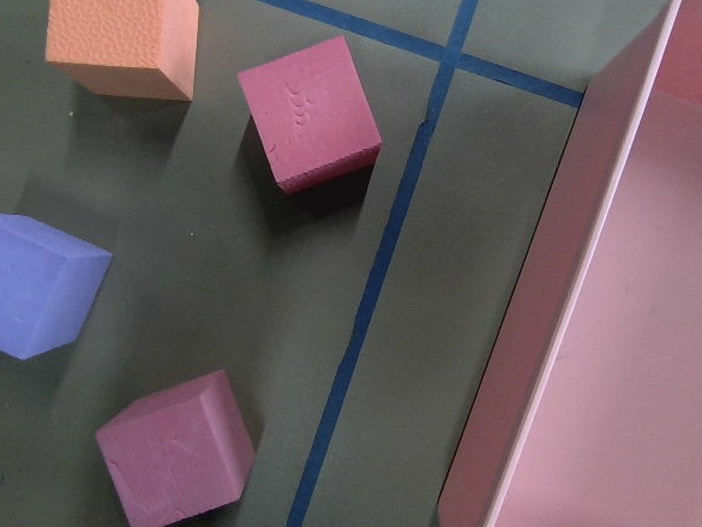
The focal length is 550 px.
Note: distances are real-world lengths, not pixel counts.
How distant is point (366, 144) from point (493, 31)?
12.9cm

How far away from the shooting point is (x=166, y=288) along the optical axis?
0.350 meters

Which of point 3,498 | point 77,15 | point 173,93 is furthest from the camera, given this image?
point 3,498

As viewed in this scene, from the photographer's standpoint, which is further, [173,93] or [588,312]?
[588,312]

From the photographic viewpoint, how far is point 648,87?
9.78 inches

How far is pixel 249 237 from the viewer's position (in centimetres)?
34.9

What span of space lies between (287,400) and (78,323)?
0.447ft

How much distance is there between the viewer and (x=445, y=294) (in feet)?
1.156

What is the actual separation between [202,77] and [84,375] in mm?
201

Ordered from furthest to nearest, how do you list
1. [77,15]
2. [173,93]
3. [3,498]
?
[3,498], [173,93], [77,15]

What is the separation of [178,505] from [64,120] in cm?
24.0

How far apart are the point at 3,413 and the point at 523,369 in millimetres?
317

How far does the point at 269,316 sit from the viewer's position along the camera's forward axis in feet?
1.152

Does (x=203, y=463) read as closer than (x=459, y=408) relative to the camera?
Yes

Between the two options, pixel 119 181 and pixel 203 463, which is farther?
pixel 119 181

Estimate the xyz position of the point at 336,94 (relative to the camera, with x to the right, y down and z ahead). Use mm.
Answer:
(-8, -89, 290)

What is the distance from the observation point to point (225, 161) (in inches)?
13.67

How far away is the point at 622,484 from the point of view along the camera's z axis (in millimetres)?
357

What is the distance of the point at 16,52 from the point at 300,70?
193 millimetres

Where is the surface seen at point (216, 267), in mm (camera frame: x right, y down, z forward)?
(-85, 2, 350)

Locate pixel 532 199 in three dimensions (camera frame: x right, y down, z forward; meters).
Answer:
(0.115, -0.040, 0.351)

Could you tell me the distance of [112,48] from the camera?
286 millimetres

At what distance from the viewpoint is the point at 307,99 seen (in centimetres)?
29.0
